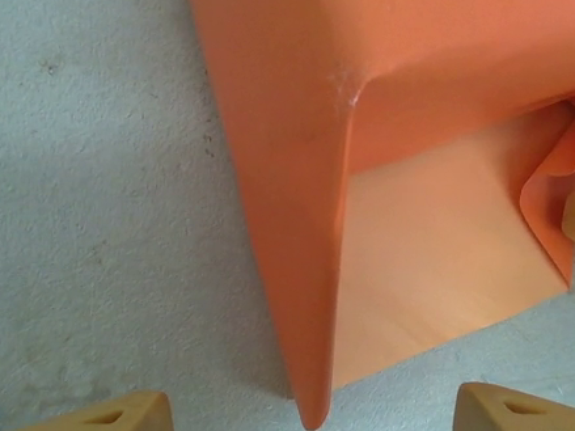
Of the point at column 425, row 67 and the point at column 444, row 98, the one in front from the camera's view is the point at column 425, row 67.
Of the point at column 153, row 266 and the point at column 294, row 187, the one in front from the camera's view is the point at column 294, row 187.
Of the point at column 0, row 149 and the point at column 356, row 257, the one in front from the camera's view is the point at column 0, row 149.
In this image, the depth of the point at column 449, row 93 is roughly 10.2 cm.
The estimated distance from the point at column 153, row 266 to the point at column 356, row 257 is 5.7 cm.
